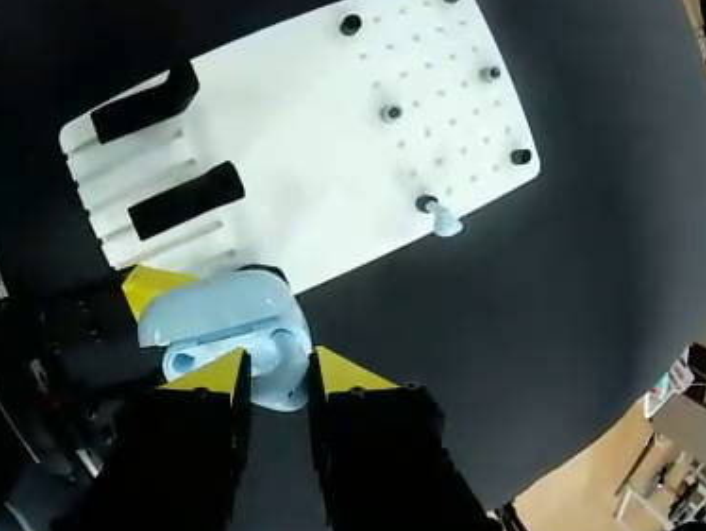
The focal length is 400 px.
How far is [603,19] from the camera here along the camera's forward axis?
0.860 feet

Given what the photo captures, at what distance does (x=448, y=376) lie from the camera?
11.76 inches

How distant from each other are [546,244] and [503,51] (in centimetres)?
14.9

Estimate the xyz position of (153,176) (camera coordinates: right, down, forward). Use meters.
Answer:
(-0.118, -0.051, 0.212)

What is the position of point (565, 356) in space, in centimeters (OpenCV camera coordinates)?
(19.7, 8.9, 32.7)

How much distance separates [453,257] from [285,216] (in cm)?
12.0

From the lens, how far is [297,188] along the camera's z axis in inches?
9.19

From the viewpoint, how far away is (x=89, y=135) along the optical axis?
0.197 m

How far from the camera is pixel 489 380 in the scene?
31.0 centimetres

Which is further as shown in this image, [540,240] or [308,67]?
[540,240]

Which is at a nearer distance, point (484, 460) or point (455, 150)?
point (455, 150)

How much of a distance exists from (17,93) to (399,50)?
26.4 centimetres

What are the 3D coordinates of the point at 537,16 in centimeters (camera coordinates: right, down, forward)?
(15.5, -18.7, 24.7)

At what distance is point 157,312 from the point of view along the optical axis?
104mm

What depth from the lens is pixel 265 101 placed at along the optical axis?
217 millimetres

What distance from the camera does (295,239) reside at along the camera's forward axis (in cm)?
24.1

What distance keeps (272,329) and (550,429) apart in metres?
0.359

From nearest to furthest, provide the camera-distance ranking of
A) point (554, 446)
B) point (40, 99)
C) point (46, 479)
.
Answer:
point (40, 99) → point (46, 479) → point (554, 446)

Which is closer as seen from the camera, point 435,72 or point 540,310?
point 435,72

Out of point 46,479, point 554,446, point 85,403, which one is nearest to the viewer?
point 85,403

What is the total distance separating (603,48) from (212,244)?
361mm

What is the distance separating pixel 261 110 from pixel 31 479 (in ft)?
1.275

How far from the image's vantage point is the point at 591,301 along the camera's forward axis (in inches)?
12.58
